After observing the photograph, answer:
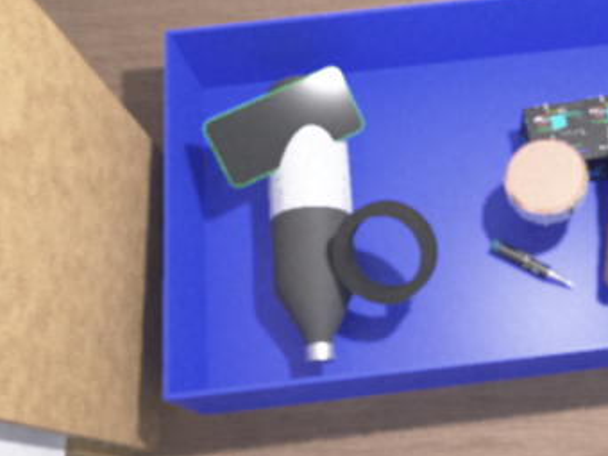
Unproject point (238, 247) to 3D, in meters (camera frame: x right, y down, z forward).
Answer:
(-0.071, 0.023, 0.939)

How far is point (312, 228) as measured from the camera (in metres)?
0.836

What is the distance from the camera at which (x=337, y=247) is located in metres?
0.806

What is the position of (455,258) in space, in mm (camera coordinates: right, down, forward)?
(170, 34, 885)

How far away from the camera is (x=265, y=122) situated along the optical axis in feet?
2.860

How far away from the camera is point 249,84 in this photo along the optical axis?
1.011 m

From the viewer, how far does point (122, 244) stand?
823 millimetres

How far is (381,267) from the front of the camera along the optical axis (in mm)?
898

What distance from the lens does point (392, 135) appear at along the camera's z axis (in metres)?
0.952

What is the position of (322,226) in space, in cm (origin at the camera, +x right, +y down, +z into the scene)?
(2.1, -0.2, 83.8)

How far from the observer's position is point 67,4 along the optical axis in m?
1.104

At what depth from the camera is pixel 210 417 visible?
0.881m

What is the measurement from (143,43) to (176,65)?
15.9cm
